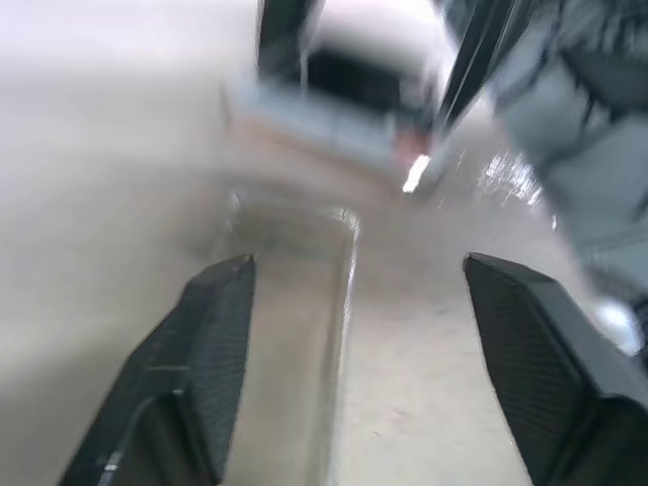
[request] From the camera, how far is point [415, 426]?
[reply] Point [415, 426] sits about 13.3 cm away.
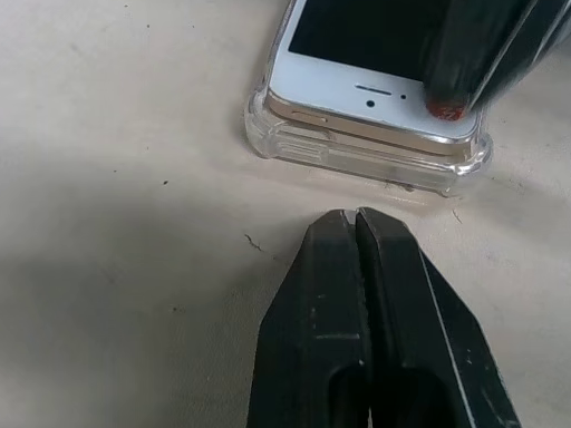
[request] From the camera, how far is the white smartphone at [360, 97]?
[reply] The white smartphone at [360, 97] sits about 10.2 cm away.
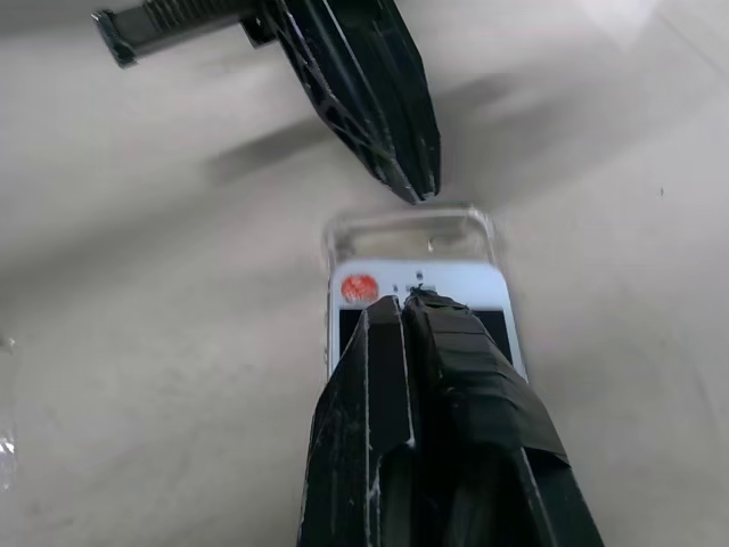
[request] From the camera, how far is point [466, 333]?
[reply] Point [466, 333] sits about 7.5 cm away.
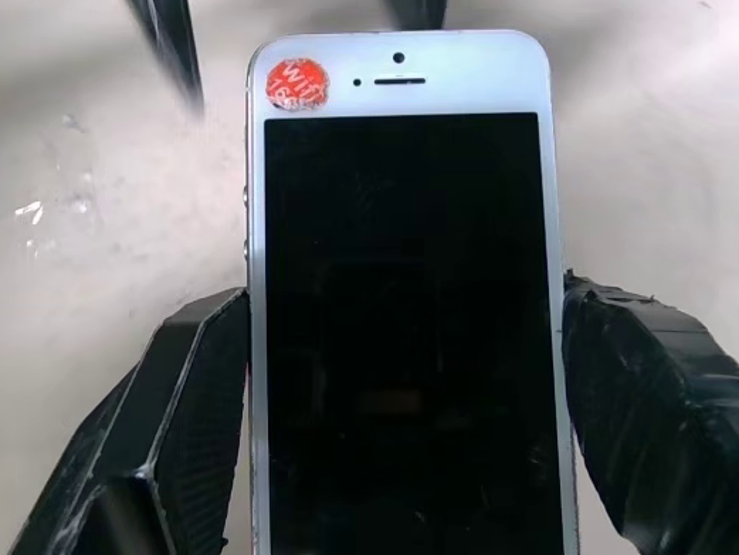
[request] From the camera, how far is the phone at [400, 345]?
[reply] The phone at [400, 345] sits about 9.5 cm away.
